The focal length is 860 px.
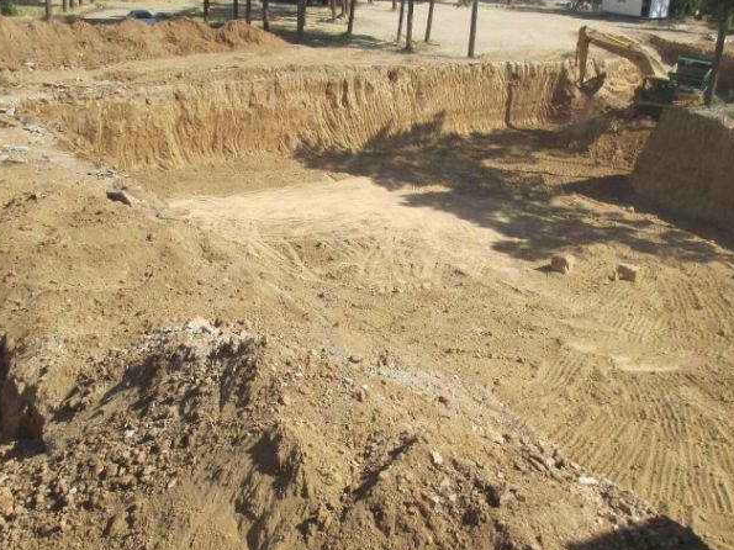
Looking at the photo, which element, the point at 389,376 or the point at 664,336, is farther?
the point at 664,336

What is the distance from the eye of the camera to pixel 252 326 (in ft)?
40.2

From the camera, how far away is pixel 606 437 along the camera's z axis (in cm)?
1283

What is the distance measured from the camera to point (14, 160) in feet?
60.8

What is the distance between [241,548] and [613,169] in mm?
20996

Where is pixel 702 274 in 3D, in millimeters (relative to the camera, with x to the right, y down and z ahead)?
(7219, -21, 18497)

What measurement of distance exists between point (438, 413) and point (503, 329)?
6.00 metres

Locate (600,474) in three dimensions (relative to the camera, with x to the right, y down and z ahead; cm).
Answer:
(319, 272, 1189)

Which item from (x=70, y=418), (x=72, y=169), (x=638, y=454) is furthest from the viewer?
(x=72, y=169)

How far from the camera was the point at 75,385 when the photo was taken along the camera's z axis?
11156 millimetres

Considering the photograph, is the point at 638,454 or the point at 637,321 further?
the point at 637,321

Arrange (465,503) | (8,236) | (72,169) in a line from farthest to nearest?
(72,169)
(8,236)
(465,503)

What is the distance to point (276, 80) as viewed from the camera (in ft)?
83.5

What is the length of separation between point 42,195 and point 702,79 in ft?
71.4

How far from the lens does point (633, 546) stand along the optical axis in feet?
25.4

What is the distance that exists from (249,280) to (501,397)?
4753mm

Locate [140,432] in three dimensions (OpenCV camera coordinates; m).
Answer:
(-2.53, 1.75, 9.66)

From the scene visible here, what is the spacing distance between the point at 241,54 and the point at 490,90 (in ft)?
28.6

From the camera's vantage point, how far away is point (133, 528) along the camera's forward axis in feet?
28.5

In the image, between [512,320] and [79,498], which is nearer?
[79,498]

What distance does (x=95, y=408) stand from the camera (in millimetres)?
10521

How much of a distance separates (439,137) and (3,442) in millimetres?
19963

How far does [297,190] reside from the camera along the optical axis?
23013 mm
